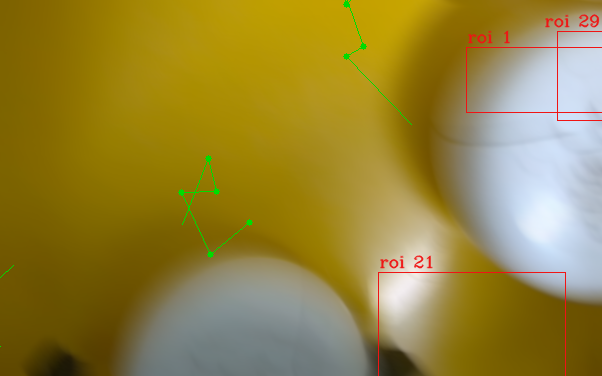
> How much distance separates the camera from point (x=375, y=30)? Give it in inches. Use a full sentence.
Relative to the camera, point (x=375, y=30) sits at a depth of 3.9 inches.
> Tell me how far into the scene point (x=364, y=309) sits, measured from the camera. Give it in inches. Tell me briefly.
Along the camera's viewing axis, point (x=364, y=309) is 4.3 inches out.
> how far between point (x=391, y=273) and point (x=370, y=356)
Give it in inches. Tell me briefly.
Straight-line distance, point (x=391, y=273) to point (x=370, y=356): 0.7 inches.
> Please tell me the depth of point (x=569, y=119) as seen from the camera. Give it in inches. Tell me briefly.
Along the camera's viewing axis, point (x=569, y=119) is 3.4 inches out.
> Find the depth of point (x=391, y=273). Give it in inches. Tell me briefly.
The camera's distance to point (x=391, y=273) comes out to 4.3 inches.
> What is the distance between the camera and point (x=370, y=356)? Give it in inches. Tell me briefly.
From the lens, point (x=370, y=356) is about 3.8 inches away.
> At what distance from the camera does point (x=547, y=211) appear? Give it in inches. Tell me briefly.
The z-distance from the camera to point (x=547, y=211) is 3.6 inches.
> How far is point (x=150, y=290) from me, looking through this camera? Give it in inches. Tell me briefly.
The distance from the camera to point (x=150, y=290) is 4.1 inches.
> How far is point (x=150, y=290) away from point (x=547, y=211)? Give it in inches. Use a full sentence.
The direct distance between point (x=150, y=290) and point (x=547, y=211) works out to 3.1 inches.
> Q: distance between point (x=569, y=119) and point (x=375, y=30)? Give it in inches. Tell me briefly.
The distance from point (x=569, y=119) to point (x=375, y=30) is 1.5 inches.
